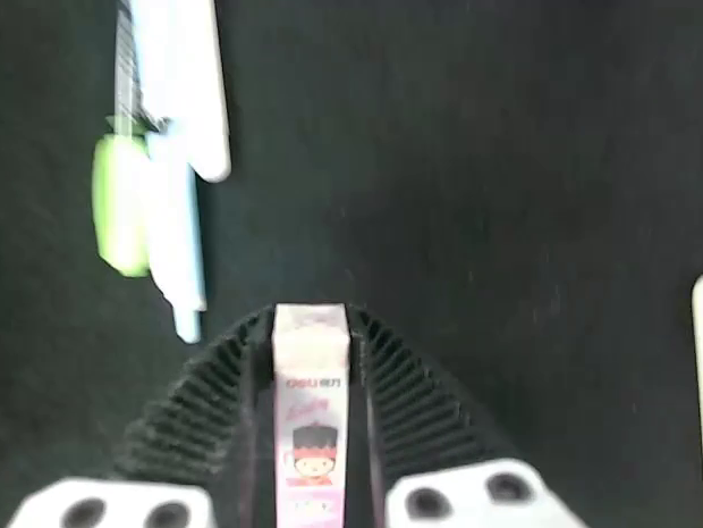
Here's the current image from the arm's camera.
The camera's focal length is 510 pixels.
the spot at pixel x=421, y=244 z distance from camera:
182 millimetres
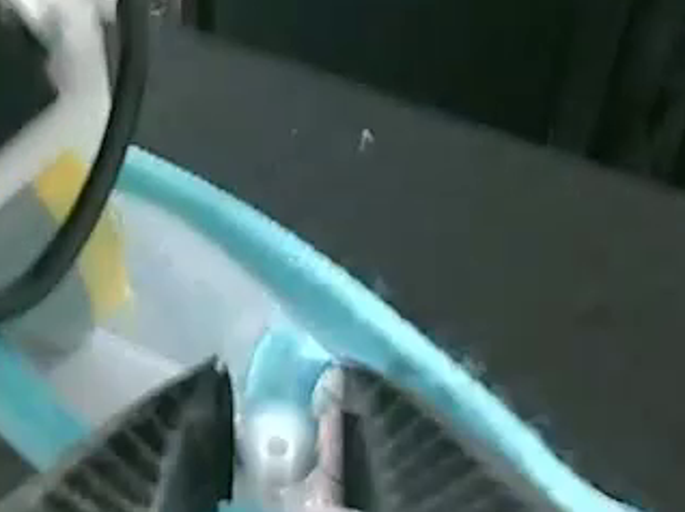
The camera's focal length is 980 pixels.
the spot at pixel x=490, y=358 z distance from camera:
361 millimetres
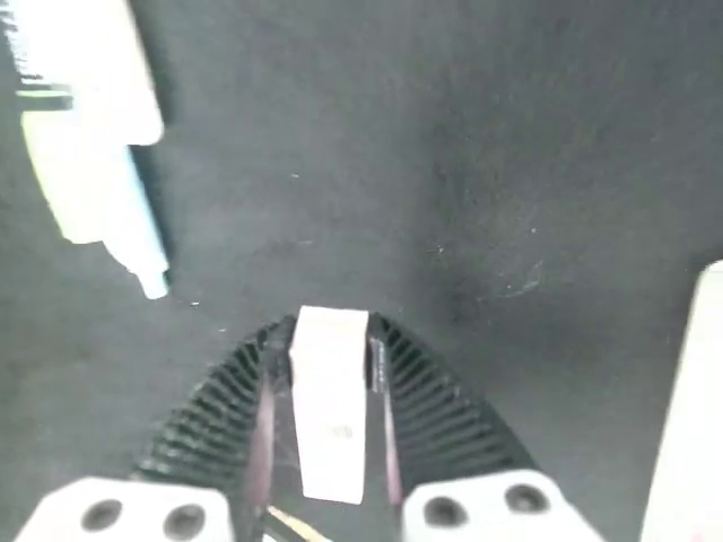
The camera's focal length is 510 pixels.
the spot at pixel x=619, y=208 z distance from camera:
160 millimetres
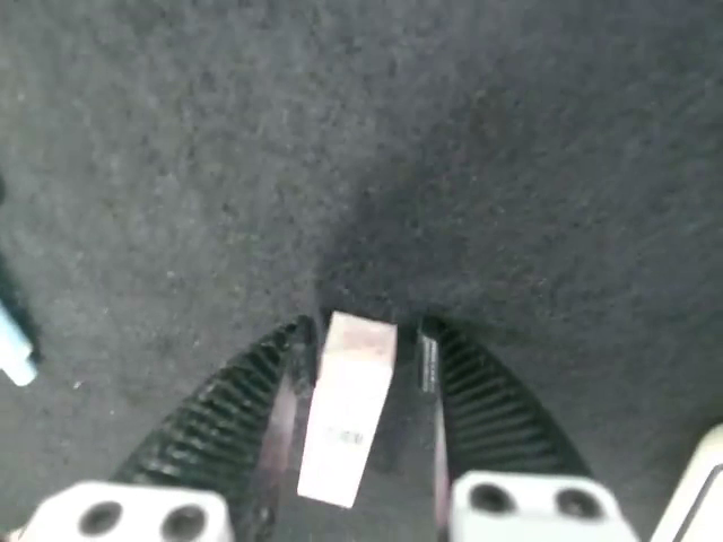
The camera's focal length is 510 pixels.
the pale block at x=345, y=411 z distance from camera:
124 millimetres
